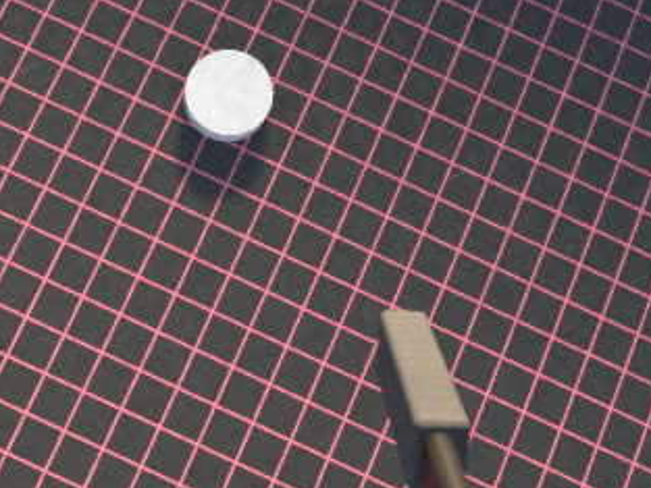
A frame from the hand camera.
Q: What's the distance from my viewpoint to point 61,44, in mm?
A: ~341 mm
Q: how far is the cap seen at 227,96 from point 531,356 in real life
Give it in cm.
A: ~14.9 cm
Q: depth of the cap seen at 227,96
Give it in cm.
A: ~33.9 cm
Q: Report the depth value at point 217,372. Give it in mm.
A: ~340 mm
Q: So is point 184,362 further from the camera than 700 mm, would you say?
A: No
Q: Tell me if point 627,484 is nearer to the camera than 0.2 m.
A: No
